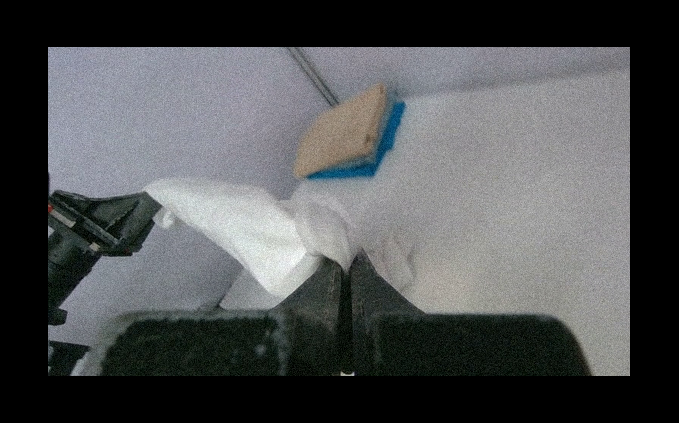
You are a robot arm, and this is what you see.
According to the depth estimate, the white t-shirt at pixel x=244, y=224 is 8 inches from the camera.
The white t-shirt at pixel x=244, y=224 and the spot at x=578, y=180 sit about 19 inches from each other.
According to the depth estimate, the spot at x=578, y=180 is 19 inches from the camera.
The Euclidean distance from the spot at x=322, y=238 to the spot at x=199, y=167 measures 31 inches.
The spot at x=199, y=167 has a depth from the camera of 33 inches.
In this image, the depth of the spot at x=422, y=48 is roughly 29 inches.
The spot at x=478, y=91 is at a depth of 28 inches.
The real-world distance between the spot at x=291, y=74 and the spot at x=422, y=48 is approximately 16 inches.
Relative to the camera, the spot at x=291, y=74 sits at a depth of 39 inches.
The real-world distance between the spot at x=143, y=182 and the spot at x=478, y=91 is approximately 31 inches.
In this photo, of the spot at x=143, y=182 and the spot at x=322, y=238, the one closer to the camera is the spot at x=322, y=238.
